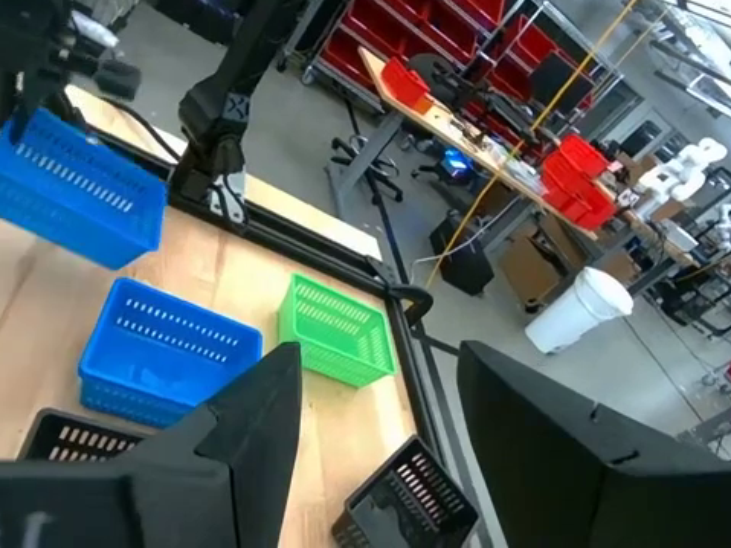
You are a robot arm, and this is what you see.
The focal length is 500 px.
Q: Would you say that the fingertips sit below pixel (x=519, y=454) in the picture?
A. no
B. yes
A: A
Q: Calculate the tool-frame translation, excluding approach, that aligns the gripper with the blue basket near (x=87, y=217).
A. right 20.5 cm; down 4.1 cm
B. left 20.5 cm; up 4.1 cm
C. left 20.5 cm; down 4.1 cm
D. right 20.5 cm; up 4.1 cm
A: C
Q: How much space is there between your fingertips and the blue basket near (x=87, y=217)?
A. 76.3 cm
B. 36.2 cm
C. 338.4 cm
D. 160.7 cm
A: B
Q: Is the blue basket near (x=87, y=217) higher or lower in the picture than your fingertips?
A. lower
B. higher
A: B
